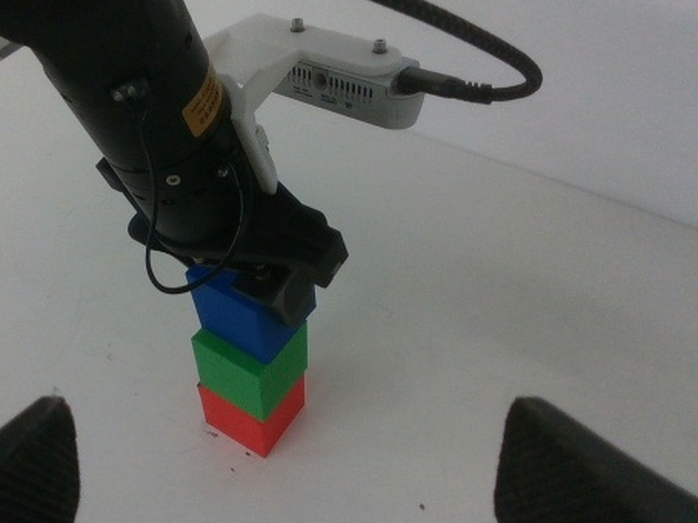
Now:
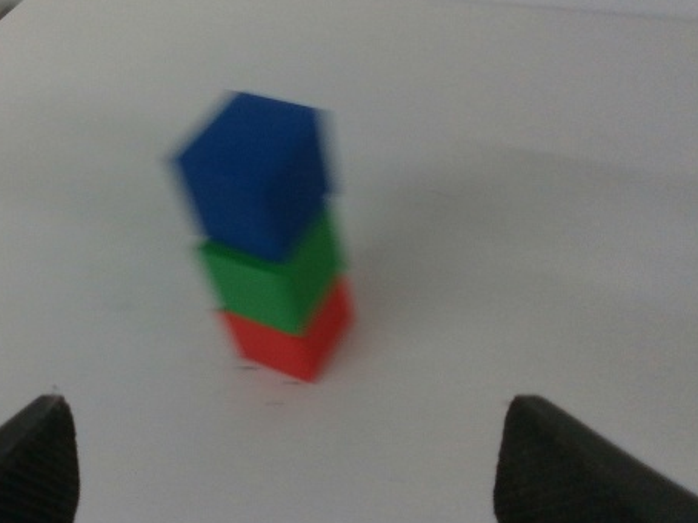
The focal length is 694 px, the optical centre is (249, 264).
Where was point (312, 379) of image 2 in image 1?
[266, 455]
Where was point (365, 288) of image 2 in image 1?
[318, 381]
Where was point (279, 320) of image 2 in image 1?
[251, 408]
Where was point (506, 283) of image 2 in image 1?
[432, 399]
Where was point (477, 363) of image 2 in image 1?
[399, 464]
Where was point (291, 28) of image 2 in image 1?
[285, 126]
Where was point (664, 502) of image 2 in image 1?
on the gripper
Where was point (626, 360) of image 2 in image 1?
hidden
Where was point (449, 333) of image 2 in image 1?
[381, 433]
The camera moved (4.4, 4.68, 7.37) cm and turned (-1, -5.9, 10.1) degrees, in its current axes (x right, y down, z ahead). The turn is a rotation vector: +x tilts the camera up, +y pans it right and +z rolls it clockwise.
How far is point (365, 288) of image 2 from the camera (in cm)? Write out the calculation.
Same point in image 1: (318, 381)
Lens distortion: small
Corrected for the turn = (318, 381) rotated by (1, 5.9, -10.1) degrees = (409, 350)
Disparity in y = 350 - 288 = 62 px
Pixels from centre = 350 - 264 = 86 px
Depth = (focal length · move down - pixels from centre · move ahead) / disparity = (694 · 4.68 - 86 · 7.37) / 62 = (3247.92 - 633.82) / 62 = 2614.1 / 62 = 42.2 cm
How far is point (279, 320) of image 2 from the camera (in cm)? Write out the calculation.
Same point in image 1: (251, 408)
Lens distortion: small
Corrected for the turn = (251, 408) rotated by (1, 5.9, -10.1) degrees = (347, 388)
Disparity in x = 347 - 279 = 68 px
Pixels from centre = 347 - 249 = 98 px
Depth = (focal length · move right - pixels from centre · move ahead) / disparity = (694 · 4.4 - 98 · 7.37) / 68 = (3053.6 - 722.26) / 68 = 2331.34 / 68 = 34.3 cm
